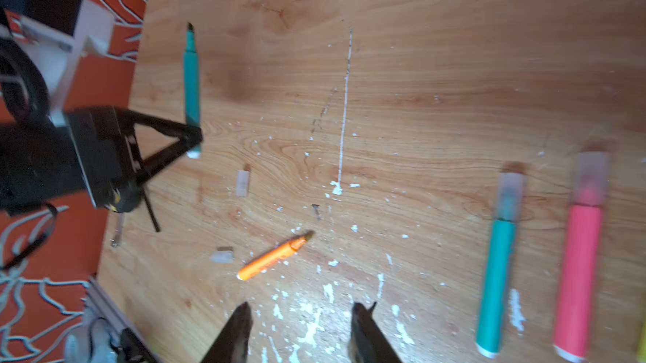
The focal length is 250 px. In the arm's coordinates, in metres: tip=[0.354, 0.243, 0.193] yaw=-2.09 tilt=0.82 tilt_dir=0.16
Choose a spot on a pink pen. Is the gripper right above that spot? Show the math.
Pink pen: at (591, 161)
Where the gripper would land: (396, 253)
Gap right in the picture ≈ 0.134 m
Gap up in the picture ≈ 0.070 m
Picture right, in the arm's axes = (cos(yaw), sin(yaw)) = (cos(-2.09), sin(-2.09)) = (-0.496, -0.868)
Picture up, in the arm's axes = (-sin(yaw), cos(yaw)) = (0.868, -0.496)
Move = gap right × picture right + gap up × picture up = 0.134 × (-0.496, -0.868) + 0.070 × (0.868, -0.496) = (-0.006, -0.151) m
Goal = tip + move = (0.354, 0.243) + (-0.006, -0.151) = (0.348, 0.092) m
Distance to move = √((-0.006)² + (-0.151)²) = 0.151 m
Lined up (within 0.02 m)? 0.151 ≥ 0.02, so no
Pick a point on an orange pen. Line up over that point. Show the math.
Orange pen: at (287, 250)
Where the gripper would land: (396, 253)
Gap right in the picture ≈ -0.121 m
Gap up in the picture ≈ -0.004 m
Picture right, in the arm's axes = (cos(yaw), sin(yaw)) = (cos(-2.09), sin(-2.09)) = (-0.496, -0.868)
Picture up, in the arm's axes = (-sin(yaw), cos(yaw)) = (0.868, -0.496)
Move = gap right × picture right + gap up × picture up = -0.121 × (-0.496, -0.868) + (-0.004) × (0.868, -0.496) = (0.057, 0.107) m
Goal = tip + move = (0.354, 0.243) + (0.057, 0.107) = (0.411, 0.350) m
Distance to move = √(0.057² + 0.107²) = 0.121 m
Lined up already (within 0.02 m)? 0.121 ≥ 0.02, so no
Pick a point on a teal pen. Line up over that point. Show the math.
Teal pen: at (511, 184)
Where the gripper would land: (396, 253)
Gap right in the picture ≈ 0.090 m
Gap up in the picture ≈ 0.057 m
Picture right, in the arm's axes = (cos(yaw), sin(yaw)) = (cos(-2.09), sin(-2.09)) = (-0.496, -0.868)
Picture up, in the arm's axes = (-sin(yaw), cos(yaw)) = (0.868, -0.496)
Move = gap right × picture right + gap up × picture up = 0.090 × (-0.496, -0.868) + 0.057 × (0.868, -0.496) = (0.005, -0.106) m
Goal = tip + move = (0.354, 0.243) + (0.005, -0.106) = (0.359, 0.137) m
Distance to move = √(0.005² + (-0.106)²) = 0.106 m
Lined up already (within 0.02 m)? 0.106 ≥ 0.02, so no
